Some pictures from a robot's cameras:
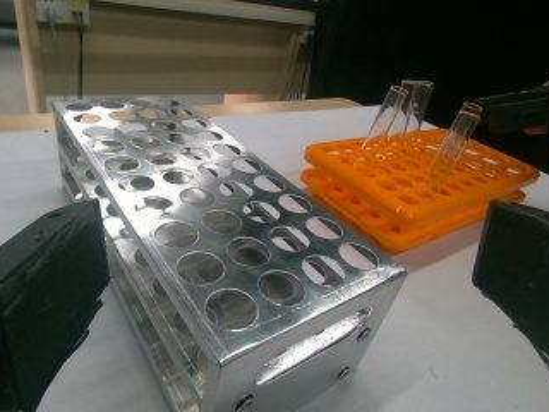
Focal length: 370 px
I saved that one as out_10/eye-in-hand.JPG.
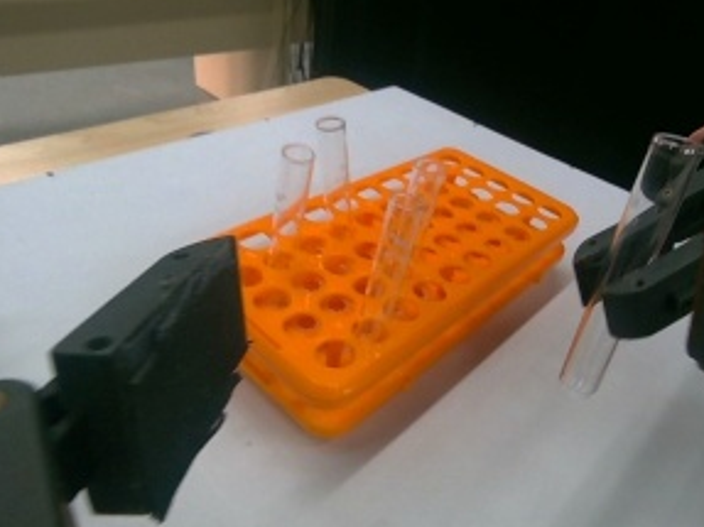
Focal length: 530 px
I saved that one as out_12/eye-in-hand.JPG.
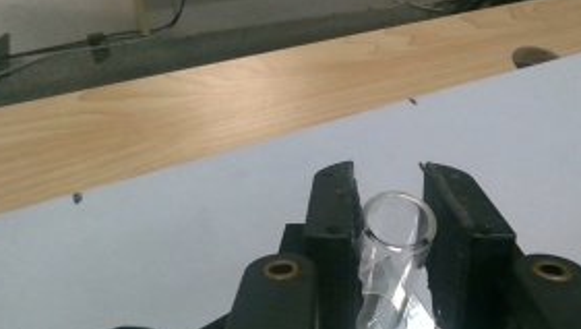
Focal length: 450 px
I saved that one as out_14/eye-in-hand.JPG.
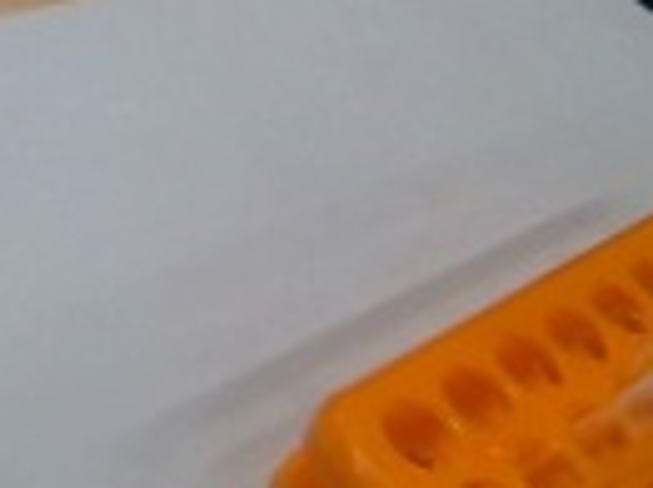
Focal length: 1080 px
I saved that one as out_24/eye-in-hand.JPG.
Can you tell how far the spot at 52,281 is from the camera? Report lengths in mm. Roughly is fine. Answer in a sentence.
The camera is 297 mm from the spot at 52,281.
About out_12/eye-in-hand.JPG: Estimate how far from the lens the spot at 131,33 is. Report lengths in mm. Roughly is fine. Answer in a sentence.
It's roughly 1603 mm from the lens.
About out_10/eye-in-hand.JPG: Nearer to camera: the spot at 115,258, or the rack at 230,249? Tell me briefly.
Closer: the rack at 230,249
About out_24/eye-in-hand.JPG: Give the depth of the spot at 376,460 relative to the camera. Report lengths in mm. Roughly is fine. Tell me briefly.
Roughly 236 mm from the viewpoint.
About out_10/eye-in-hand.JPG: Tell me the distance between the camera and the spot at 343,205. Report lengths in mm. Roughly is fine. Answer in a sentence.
The spot at 343,205 sits about 327 mm away.
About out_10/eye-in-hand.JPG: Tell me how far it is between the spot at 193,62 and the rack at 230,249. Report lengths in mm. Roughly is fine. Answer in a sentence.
I get 1736 mm.
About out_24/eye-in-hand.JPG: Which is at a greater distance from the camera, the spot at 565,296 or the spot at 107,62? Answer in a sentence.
I think the spot at 107,62.
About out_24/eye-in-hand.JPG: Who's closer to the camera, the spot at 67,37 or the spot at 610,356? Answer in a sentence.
The closer one is the spot at 610,356.
